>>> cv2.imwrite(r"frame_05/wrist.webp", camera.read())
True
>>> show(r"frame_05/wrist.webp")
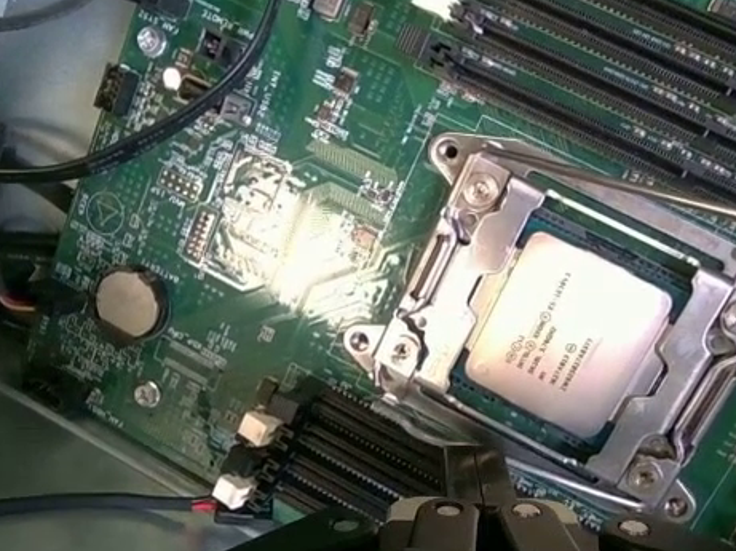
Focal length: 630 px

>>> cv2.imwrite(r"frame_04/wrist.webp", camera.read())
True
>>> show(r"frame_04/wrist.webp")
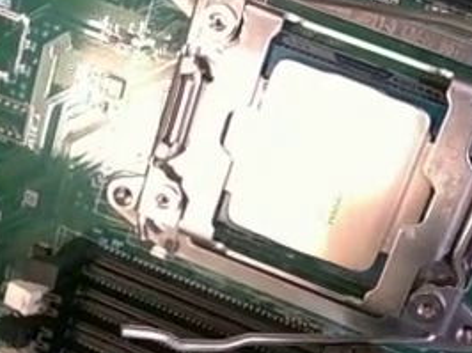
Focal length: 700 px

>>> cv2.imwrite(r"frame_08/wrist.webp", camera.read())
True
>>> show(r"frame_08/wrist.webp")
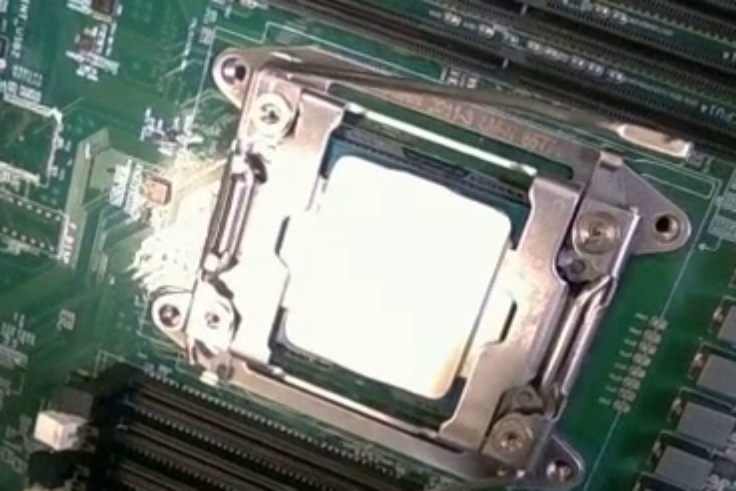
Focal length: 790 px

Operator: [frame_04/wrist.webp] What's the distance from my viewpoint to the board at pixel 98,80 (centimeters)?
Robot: It's 17.6 cm away.
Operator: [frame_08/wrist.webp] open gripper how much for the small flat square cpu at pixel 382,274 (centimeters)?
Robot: About 4.3 cm, judging by the image.
